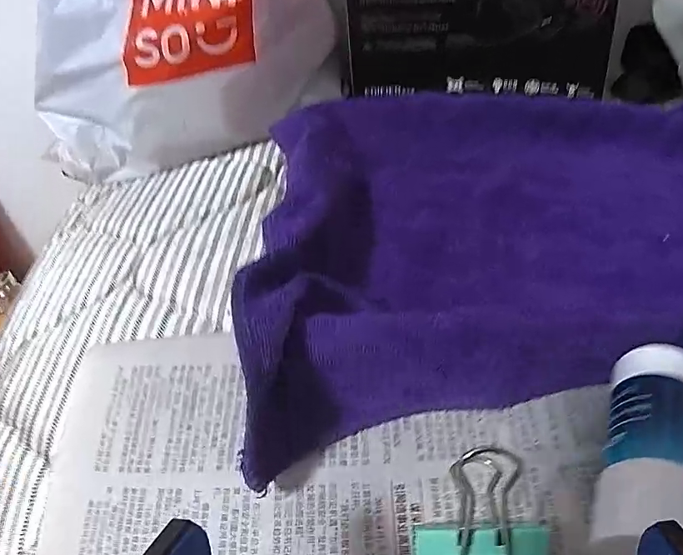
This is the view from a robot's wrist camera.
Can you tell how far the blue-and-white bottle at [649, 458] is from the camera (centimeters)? 12.5 centimeters
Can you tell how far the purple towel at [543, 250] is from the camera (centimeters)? 24.1 centimeters
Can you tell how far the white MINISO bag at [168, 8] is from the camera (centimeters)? 27.7 centimeters
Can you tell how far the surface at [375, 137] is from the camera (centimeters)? 32.2 centimeters
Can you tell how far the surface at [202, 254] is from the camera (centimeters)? 28.6 centimeters
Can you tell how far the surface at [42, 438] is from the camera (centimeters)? 20.5 centimeters
